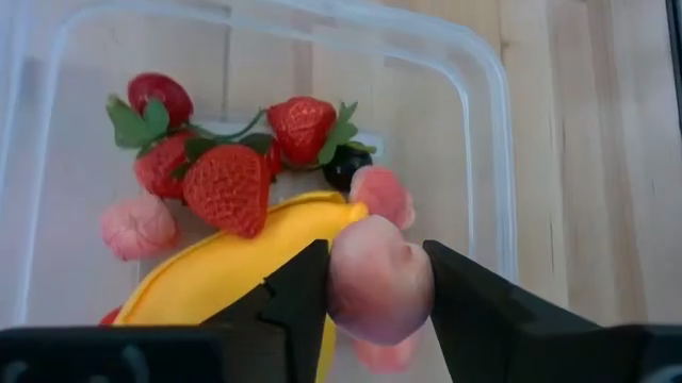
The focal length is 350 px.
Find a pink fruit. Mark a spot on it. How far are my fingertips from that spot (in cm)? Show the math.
Where the fingertips would meet: at (376, 256), depth ≈ 11.0 cm
Pink fruit: at (379, 279), depth ≈ 8.7 cm
Ahead = object depth − fingertip depth = 8.7 − 11.0 = -2.3 cm
Right of the fingertips ≈ -0.1 cm
Down from the fingertips ≈ 0.2 cm
Distance = √(ahead² + right² + down²) = √((-2.3)² + (-0.1)² + 0.2²) = 2.3 cm
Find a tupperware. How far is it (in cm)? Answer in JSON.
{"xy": [485, 160], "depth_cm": 19.8}
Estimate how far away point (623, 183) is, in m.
0.24
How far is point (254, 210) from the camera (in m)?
0.13
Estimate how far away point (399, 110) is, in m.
0.18
